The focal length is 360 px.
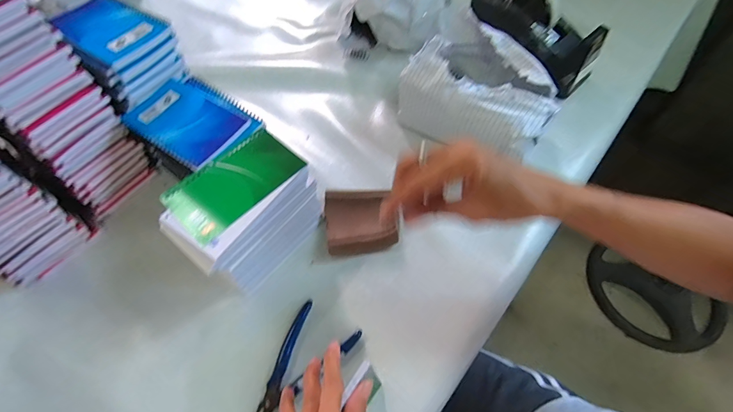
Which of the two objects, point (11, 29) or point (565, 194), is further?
point (11, 29)

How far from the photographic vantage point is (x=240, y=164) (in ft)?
1.242

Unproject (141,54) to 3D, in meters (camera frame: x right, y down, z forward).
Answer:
(-0.251, -0.169, 0.401)

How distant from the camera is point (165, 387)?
363 mm

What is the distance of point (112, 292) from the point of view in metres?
0.418

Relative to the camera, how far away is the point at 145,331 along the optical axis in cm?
39.6

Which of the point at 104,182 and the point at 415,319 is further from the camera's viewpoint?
the point at 104,182

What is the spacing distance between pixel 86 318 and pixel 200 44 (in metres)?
0.493

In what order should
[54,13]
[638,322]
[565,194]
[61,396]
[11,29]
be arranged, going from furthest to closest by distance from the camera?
[638,322]
[54,13]
[61,396]
[11,29]
[565,194]

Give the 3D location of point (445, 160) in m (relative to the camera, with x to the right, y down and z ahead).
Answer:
(0.059, -0.034, 0.269)

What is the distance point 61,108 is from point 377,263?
36.9cm

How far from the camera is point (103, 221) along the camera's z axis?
18.34 inches

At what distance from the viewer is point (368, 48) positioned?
2.076ft

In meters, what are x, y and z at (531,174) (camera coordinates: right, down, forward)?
(0.128, -0.025, 0.279)

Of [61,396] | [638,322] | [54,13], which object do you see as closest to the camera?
[61,396]

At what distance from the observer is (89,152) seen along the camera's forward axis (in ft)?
1.368

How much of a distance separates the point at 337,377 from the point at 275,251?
0.562 ft

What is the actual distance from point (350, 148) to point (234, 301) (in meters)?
0.260

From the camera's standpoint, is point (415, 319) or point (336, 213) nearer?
point (415, 319)

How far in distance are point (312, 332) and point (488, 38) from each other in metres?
0.440

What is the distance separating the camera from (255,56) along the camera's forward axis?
2.096 ft

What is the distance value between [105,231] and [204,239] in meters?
0.226

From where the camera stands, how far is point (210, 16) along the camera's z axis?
73.6 centimetres
